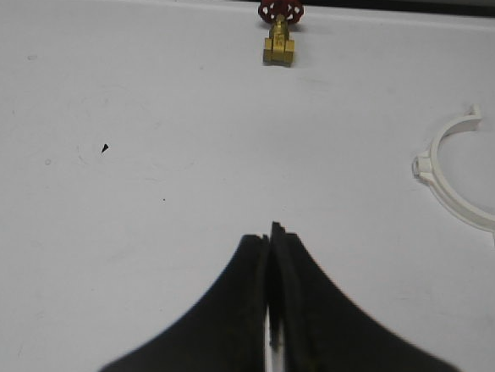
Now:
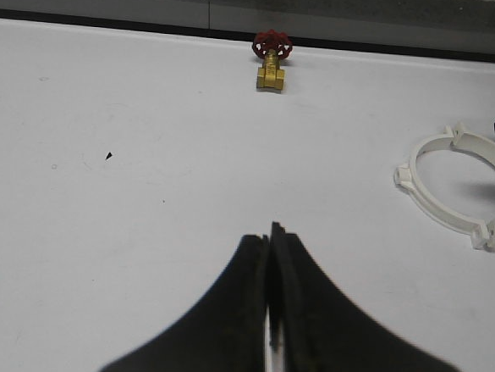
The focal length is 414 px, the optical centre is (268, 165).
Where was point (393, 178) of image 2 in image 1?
[412, 167]
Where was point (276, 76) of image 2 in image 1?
[284, 48]
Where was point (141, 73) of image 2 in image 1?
[136, 46]
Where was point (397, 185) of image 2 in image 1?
[415, 175]
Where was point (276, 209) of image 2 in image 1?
[282, 206]
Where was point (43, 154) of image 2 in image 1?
[35, 148]
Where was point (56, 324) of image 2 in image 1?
[58, 339]
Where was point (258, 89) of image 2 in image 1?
[265, 63]
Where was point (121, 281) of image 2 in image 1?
[122, 292]
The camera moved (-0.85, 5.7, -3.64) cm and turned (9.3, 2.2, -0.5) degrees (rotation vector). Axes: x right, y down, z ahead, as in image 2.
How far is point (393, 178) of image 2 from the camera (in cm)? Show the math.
In image 1: (412, 167)
Lens distortion: small
Corrected for the turn = (412, 167) rotated by (-9.3, -2.2, 0.5) degrees = (396, 236)
Parallax in y = 236 - 178 = 58 px
Pixels from centre = 236 - 165 = 71 px
Depth = (focal length * move down - pixels from centre * move ahead) / parallax = (414 * 5.7 - 71 * (-3.64)) / 58 = (2359.8 - (-258.44)) / 58 = 2618.24 / 58 = 45.1 cm
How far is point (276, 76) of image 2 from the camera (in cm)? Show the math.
In image 1: (284, 48)
Lens distortion: small
Corrected for the turn = (284, 48) rotated by (-9.3, -2.2, 0.5) degrees = (269, 118)
Parallax in y = 118 - 76 = 42 px
Pixels from centre = 118 - 165 = -47 px
Depth = (focal length * move down - pixels from centre * move ahead) / parallax = (414 * 5.7 - (-47) * (-3.64)) / 42 = (2359.8 - 171.08) / 42 = 2188.72 / 42 = 52.1 cm
